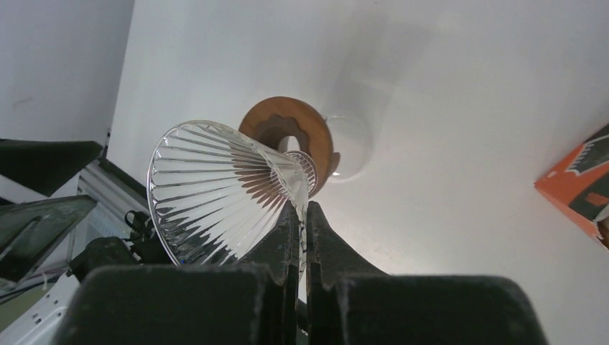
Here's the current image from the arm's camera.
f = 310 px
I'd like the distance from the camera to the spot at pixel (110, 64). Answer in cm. It's about 64 cm away.
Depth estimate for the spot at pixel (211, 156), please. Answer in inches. Its depth is about 7 in.
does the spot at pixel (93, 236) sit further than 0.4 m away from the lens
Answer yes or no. yes
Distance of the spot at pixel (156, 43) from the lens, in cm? I'd estimate 55 cm.
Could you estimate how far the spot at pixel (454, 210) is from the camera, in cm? The spot at pixel (454, 210) sits about 35 cm away.
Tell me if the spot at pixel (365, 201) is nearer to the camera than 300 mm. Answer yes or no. no
